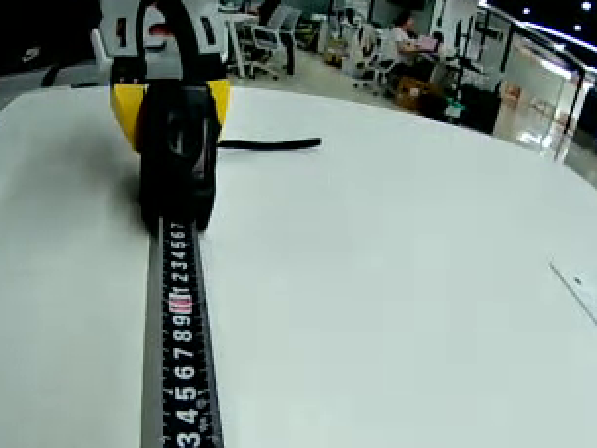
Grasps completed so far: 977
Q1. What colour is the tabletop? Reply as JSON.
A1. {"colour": "white"}

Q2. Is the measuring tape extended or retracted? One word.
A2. Extended

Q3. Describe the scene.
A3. A tape measure sits on a white table, with its numbered tape pulled out toward the camera and a strap lying to one side. Behind the table is an office with chairs, boxes and a seated person. Part of a gripper is visible at the top left.

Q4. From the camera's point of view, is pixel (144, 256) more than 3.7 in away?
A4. yep

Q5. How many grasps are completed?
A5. 977 grasps

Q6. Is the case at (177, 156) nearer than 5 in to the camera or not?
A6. nope

